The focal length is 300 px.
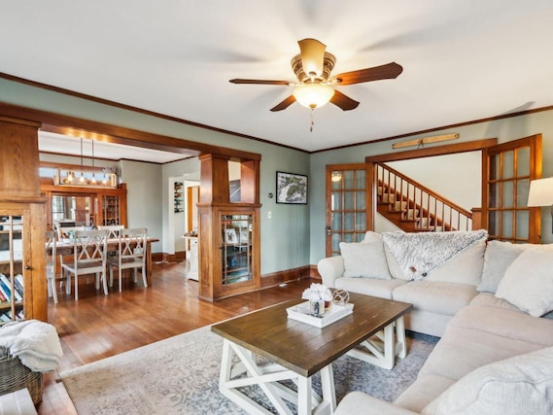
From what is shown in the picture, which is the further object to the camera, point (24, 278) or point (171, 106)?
point (171, 106)

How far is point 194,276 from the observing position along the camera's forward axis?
5.29 metres

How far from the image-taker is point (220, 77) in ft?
8.57

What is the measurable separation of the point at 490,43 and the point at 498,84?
86 cm

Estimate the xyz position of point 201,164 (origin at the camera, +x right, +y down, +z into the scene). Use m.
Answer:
(-1.08, -0.62, 4.38)

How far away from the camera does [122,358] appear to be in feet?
8.18

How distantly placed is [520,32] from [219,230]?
141 inches

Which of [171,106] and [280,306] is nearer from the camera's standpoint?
[280,306]

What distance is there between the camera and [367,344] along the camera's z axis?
7.86ft

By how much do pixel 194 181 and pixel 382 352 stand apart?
19.8 feet

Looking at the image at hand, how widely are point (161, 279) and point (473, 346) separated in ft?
16.1

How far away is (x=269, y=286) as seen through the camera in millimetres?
4944

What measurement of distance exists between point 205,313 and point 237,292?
35.2 inches

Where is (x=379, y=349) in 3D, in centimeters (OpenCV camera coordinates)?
(83, 114, 243)

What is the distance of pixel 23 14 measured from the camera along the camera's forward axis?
1794mm

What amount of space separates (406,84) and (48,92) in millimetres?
3284

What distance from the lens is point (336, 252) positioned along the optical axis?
206 inches

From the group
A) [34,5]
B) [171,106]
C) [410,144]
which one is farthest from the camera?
[410,144]

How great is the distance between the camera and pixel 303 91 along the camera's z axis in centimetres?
213

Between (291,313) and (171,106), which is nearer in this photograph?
(291,313)

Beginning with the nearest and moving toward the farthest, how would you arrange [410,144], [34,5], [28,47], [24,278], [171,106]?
1. [34,5]
2. [28,47]
3. [24,278]
4. [171,106]
5. [410,144]

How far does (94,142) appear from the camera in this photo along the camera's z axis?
5.33 metres

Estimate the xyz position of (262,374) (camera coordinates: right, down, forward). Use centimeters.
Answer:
(-9, 106, 192)
